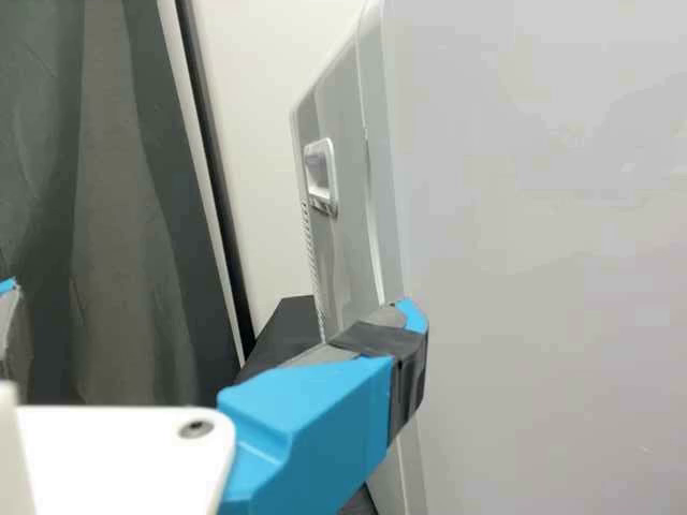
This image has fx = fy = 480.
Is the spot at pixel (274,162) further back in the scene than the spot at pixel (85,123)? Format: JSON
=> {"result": true}
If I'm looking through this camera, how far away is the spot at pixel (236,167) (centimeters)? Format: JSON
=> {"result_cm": 92.5}
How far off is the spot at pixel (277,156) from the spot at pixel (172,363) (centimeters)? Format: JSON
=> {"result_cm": 42.9}
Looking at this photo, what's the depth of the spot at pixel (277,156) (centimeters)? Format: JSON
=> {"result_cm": 91.6}
